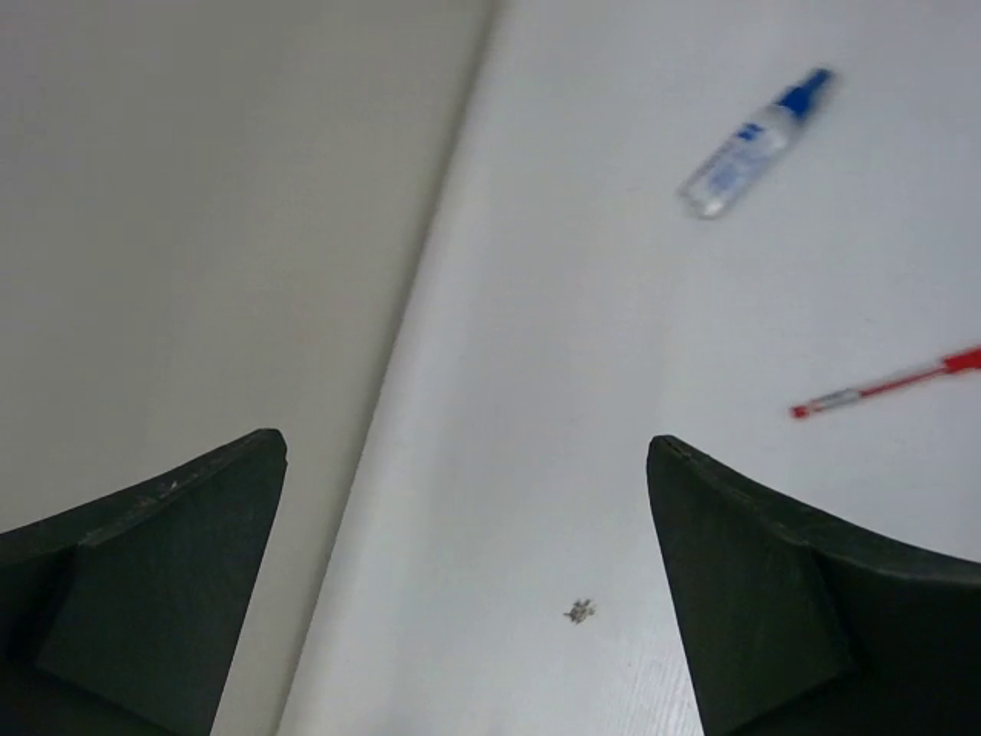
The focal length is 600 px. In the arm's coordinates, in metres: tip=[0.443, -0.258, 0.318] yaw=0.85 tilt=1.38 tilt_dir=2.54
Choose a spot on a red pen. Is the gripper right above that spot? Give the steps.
Red pen: pixel (961, 361)
Where the gripper would land: (733, 580)
Offset right in the image: about 0.147 m
Offset up in the image: about 0.107 m
Image right, in the arm's axes = (cos(yaw), sin(yaw)) = (cos(0.85), sin(0.85)) = (0.660, 0.751)
Image up, in the arm's axes = (-sin(yaw), cos(yaw)) = (-0.751, 0.660)
Move = offset right * image right + offset up * image up = 0.147 * (0.660, 0.751) + 0.107 * (-0.751, 0.660) = (0.017, 0.181) m
New position = tip + move = (0.443, -0.258) + (0.017, 0.181) = (0.460, -0.077) m
Distance to move = sqrt(0.017^2 + 0.181^2) = 0.182 m
Lined up (within 0.02 m)? 0.182 >= 0.02, so no
